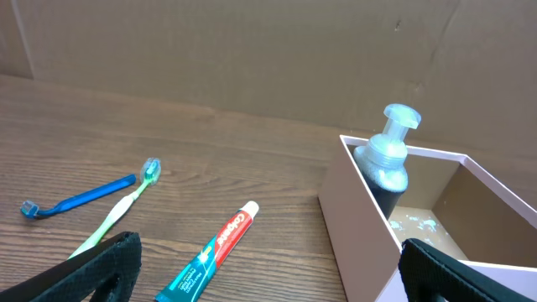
Someone behind the camera is looking at the toothpaste tube. Which way should they turn their head to see the bottle at pixel <379, 156>, left or right?
Right
If you cropped rows off the top of the photo one at a time, which of the toothpaste tube or the bottle at pixel <379, 156> would disappear first?
The bottle
Panning a tight window horizontally from the bottle at pixel <379, 156> toward the toothpaste tube: is that a pan to the left or right?
Left
With y growing downward, would a filter keeping objects whose y is greater than the y of the toothpaste tube keep the bottle at pixel <379, 156>?
No
